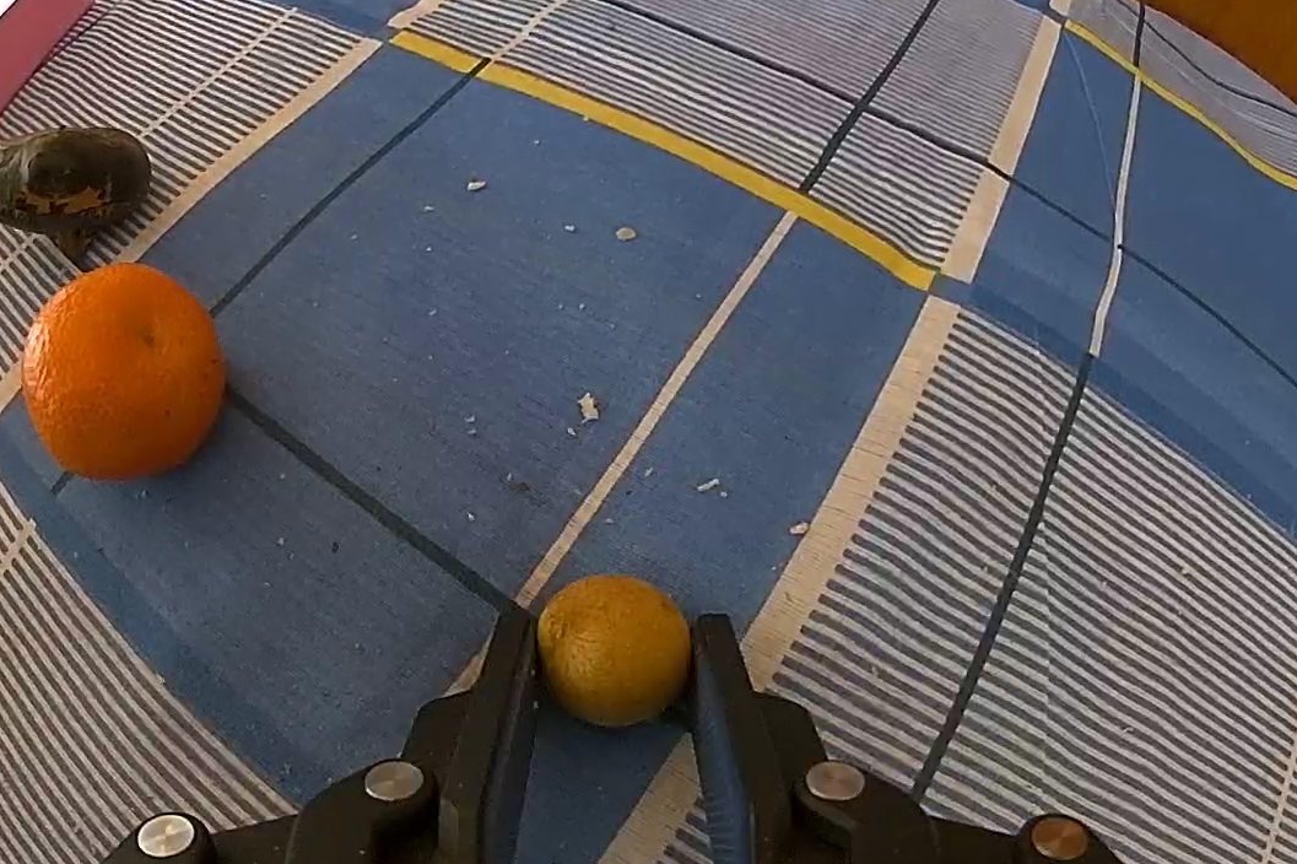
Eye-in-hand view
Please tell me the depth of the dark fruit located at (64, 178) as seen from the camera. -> about 13.2 cm
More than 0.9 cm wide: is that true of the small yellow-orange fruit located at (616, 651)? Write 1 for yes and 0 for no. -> 1
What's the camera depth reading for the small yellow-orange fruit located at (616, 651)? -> about 10.7 cm
